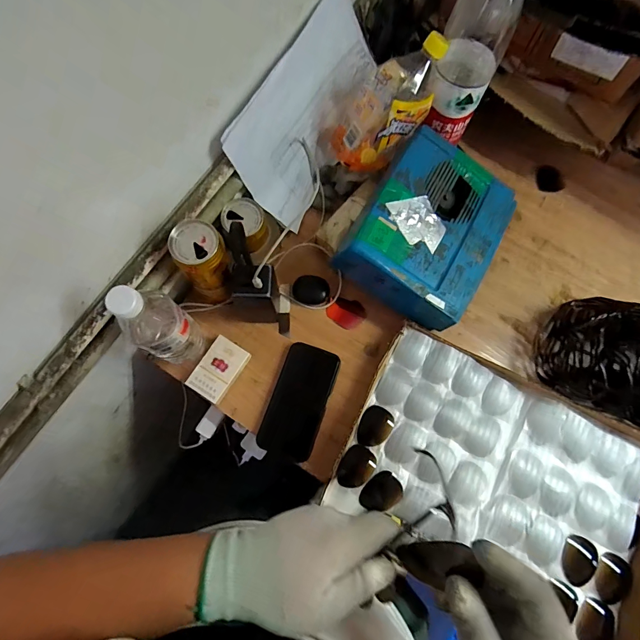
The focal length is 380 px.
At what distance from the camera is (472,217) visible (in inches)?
22.05

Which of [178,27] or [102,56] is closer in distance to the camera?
[102,56]

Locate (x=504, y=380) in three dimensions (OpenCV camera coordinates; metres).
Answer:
(0.280, 0.092, 0.584)

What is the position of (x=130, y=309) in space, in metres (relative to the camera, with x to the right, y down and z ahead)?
(-0.191, -0.010, 0.388)

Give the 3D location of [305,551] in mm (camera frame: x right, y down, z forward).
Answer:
(-10, 164, 272)

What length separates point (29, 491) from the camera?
0.572m

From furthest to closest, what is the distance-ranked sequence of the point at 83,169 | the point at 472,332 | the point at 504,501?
the point at 472,332 → the point at 504,501 → the point at 83,169

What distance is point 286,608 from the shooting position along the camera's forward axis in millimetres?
262

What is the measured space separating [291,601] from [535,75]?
810mm

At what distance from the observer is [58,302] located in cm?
42.4

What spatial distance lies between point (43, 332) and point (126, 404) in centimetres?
32.2

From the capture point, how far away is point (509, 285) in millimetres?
651

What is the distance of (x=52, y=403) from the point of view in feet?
1.532

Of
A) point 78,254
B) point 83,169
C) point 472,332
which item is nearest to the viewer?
point 83,169

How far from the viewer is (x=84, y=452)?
0.660 m

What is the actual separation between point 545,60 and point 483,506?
69.9cm

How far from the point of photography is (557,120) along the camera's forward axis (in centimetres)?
66.7

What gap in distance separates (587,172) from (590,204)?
6.2cm

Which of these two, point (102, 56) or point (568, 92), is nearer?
point (102, 56)

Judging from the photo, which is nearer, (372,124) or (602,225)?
(372,124)

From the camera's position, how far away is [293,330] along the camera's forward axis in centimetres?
61.4

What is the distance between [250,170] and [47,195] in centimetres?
25.8

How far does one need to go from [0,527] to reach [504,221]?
0.864 meters
